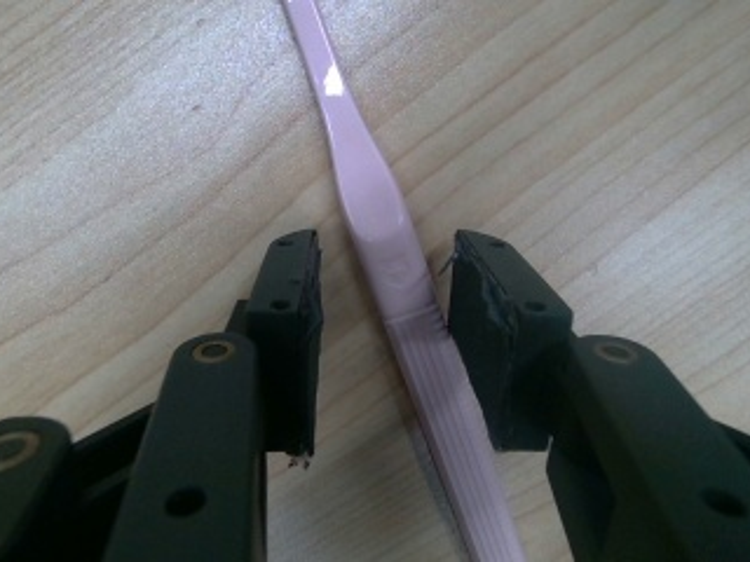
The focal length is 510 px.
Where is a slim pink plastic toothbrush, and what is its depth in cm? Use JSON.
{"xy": [373, 223], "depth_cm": 10.6}
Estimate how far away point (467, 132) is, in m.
0.108
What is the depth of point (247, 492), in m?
0.051
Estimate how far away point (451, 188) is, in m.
0.110
